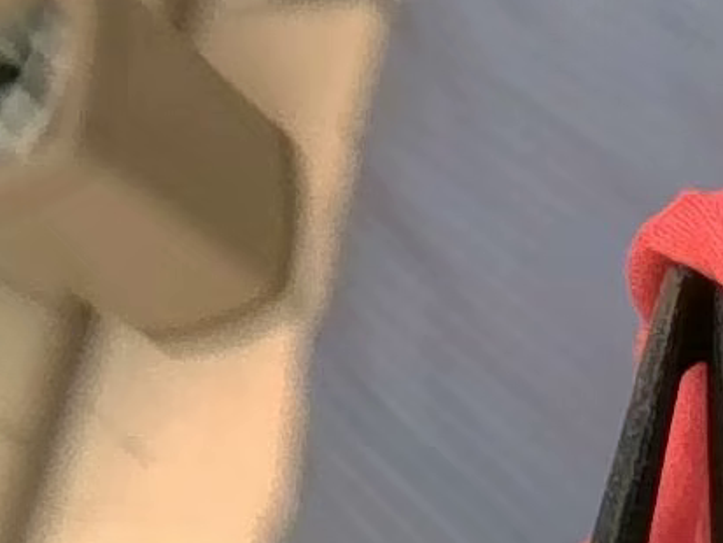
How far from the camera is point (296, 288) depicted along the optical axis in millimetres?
1152

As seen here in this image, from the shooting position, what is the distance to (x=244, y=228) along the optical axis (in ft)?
3.610

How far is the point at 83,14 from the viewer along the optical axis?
964mm

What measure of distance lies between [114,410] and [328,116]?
34.8 centimetres

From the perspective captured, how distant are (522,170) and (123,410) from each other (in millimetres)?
905

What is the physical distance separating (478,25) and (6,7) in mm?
762

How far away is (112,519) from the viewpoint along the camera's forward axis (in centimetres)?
111.8

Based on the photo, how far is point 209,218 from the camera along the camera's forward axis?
3.460 feet

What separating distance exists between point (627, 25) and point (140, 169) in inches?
28.63

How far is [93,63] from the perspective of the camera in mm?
959

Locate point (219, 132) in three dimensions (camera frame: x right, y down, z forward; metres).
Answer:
(-0.118, -0.124, 1.096)

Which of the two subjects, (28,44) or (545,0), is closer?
(545,0)

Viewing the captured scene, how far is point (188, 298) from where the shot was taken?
1124 millimetres

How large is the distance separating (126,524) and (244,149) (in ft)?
1.160

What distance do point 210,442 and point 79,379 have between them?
0.570 ft

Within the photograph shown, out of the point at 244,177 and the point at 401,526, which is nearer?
the point at 401,526

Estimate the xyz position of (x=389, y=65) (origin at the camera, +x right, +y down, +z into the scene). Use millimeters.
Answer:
(10, -62, 359)

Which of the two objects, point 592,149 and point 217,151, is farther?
point 217,151

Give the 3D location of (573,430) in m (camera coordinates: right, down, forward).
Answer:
(0.052, 0.039, 0.281)

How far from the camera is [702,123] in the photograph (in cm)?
27.7

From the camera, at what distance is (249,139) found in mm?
1134
